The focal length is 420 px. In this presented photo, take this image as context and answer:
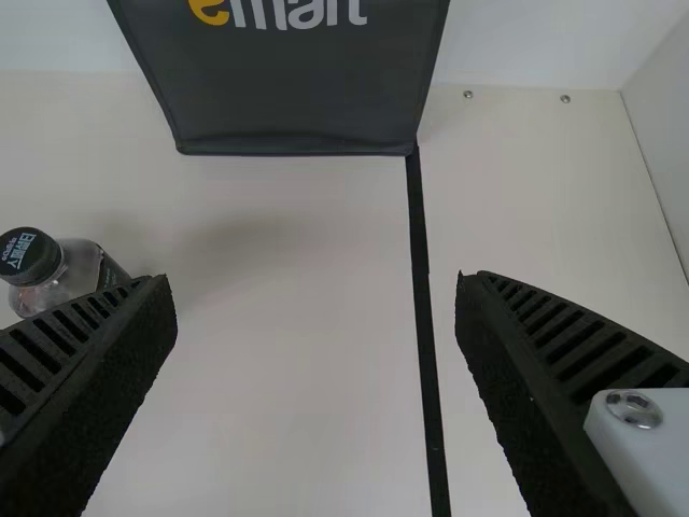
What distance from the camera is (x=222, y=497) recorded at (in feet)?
1.218

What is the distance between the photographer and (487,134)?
1.844 ft

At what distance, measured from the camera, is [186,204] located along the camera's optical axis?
49.5 centimetres

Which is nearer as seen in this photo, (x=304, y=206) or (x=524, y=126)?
(x=304, y=206)

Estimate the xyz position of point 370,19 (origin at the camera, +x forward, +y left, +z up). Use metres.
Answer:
(0.362, -0.022, 0.205)

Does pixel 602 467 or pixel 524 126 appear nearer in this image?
pixel 602 467

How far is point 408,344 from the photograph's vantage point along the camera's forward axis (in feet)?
1.437

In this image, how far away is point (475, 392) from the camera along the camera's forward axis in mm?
420

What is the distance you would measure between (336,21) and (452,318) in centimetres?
30.8

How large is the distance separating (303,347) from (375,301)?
91mm

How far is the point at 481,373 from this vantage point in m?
0.099

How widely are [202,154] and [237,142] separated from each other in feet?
0.160

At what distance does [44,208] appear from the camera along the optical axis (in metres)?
0.484

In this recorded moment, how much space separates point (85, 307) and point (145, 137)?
0.508m

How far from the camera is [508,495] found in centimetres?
38.3

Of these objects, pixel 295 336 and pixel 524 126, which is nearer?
pixel 295 336

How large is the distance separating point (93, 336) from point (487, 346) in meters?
0.083

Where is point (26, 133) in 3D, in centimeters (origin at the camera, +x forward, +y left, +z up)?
(52.7, 40.2, 15.8)

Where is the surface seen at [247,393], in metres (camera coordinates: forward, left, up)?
(0.409, 0.095, -0.131)

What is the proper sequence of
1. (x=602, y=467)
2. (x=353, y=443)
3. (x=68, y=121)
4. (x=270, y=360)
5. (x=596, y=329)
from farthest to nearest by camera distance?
1. (x=68, y=121)
2. (x=270, y=360)
3. (x=353, y=443)
4. (x=596, y=329)
5. (x=602, y=467)

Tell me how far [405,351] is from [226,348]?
182mm

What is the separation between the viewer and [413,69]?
419 millimetres

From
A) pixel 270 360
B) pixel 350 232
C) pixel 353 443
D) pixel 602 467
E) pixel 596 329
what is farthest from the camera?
pixel 350 232
